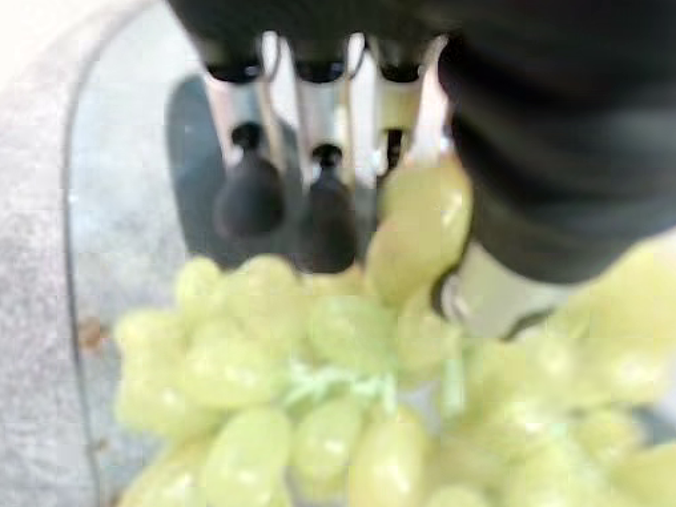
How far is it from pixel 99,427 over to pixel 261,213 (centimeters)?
roughly 15.6 cm
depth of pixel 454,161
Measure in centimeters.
roughly 6.8 cm
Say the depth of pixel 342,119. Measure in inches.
roughly 4.3 in
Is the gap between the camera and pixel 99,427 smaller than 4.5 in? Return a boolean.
false
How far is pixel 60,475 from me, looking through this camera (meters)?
roughly 0.185 m
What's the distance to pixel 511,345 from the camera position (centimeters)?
roughly 9.7 cm
